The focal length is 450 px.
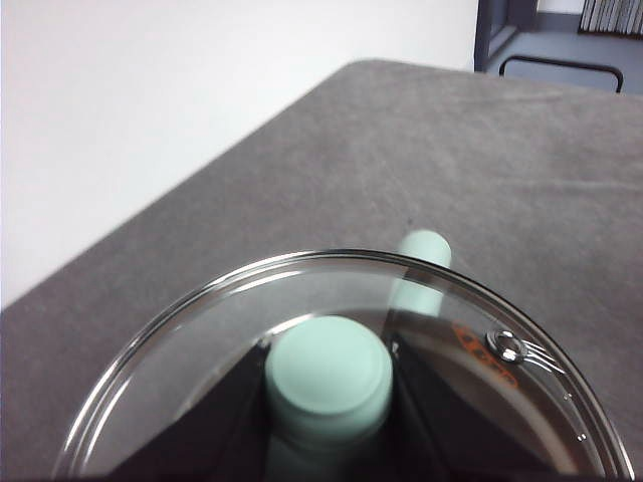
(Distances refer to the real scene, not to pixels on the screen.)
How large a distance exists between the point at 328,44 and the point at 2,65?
473 millimetres

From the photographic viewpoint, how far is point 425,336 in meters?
0.176

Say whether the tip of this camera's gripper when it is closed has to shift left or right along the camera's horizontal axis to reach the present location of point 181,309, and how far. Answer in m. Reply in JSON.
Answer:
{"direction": "left", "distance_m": 0.057}

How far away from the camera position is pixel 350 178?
1.777ft

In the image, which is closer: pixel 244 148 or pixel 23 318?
pixel 23 318

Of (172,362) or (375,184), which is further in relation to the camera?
(375,184)

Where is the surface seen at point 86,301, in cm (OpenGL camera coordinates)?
(-22.9, -5.7, -43.3)

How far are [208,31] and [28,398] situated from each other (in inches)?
16.52

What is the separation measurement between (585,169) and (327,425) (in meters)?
0.513

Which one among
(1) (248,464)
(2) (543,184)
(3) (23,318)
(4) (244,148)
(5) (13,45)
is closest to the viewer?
(1) (248,464)

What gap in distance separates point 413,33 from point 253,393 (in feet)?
3.258

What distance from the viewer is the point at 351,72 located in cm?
76.4

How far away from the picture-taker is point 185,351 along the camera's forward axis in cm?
16.9

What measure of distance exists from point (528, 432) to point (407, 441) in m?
0.080

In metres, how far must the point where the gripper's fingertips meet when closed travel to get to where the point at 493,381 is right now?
0.071

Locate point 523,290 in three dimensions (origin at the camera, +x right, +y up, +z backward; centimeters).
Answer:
(16.7, -4.2, -39.2)

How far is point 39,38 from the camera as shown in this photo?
15.59 inches

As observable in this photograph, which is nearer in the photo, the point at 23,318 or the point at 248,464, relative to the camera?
the point at 248,464

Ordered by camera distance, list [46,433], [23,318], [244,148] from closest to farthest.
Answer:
1. [46,433]
2. [23,318]
3. [244,148]

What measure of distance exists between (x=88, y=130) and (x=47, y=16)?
0.104 m

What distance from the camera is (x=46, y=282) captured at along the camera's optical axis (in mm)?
459

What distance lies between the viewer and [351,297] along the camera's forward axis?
18.8cm

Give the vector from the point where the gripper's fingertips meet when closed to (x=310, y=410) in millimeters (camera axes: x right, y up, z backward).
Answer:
(-5, -6, 27)

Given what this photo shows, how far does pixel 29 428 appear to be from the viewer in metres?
0.343

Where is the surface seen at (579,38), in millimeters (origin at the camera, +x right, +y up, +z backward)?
(1459, 1186, -2673)

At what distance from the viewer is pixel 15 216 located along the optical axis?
426 millimetres

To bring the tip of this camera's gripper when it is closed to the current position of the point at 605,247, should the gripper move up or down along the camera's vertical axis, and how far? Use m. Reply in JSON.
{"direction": "up", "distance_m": 0.024}
